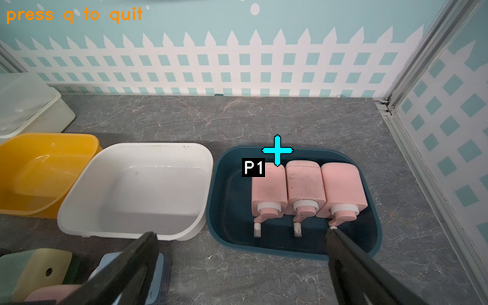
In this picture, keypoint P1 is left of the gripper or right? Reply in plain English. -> To line up with keypoint P1, the gripper must shift right.
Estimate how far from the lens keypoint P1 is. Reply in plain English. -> The estimated depth of keypoint P1 from the camera is 321 mm.
